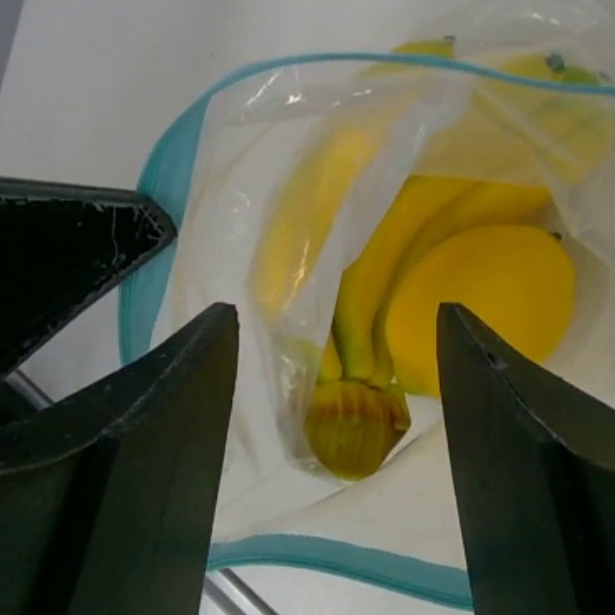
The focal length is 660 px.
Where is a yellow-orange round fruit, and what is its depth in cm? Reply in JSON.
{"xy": [485, 298], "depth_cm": 26.2}
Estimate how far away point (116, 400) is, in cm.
8.8
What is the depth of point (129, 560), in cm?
7.4
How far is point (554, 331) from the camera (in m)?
0.27
